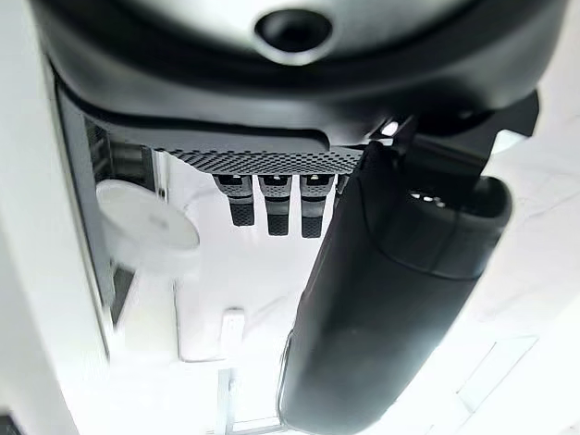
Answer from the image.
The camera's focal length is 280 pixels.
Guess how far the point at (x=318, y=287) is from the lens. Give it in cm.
7.6

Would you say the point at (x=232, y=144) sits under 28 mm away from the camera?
No

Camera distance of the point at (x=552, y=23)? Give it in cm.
4.5

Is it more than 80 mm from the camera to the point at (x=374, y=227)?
No

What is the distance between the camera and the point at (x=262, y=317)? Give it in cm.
94.1

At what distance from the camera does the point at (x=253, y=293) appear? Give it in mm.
878

